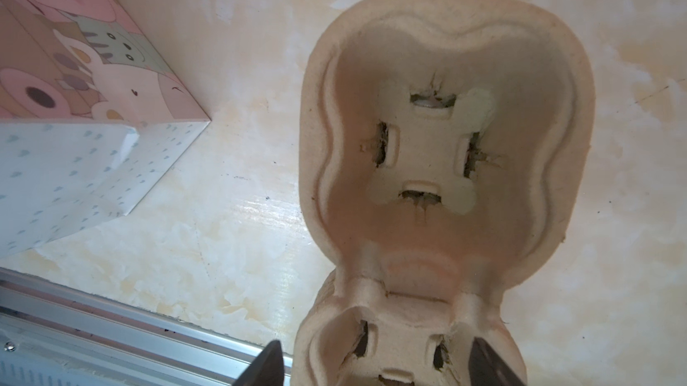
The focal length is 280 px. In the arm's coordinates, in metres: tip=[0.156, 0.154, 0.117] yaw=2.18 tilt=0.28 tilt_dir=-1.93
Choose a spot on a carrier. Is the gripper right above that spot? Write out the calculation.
Carrier: at (447, 225)
Spot straight below the gripper: (382, 304)
Offset right in the picture ≈ 0.028 m
Offset up in the picture ≈ 0.026 m
Picture right, in the arm's axes = (cos(yaw), sin(yaw)) = (cos(2.18), sin(2.18)) = (-0.572, 0.820)
Picture up, in the arm's axes = (-sin(yaw), cos(yaw)) = (-0.820, -0.572)
Move = offset right × picture right + offset up × picture up = 0.028 × (-0.572, 0.820) + 0.026 × (-0.820, -0.572) = (-0.037, 0.008) m
New position = tip + move = (0.156, 0.154) + (-0.037, 0.008) = (0.119, 0.162) m
Distance to move = √((-0.037)² + 0.008²) = 0.038 m
Lined up (within 0.02 m)? 0.038 ≥ 0.02, so no
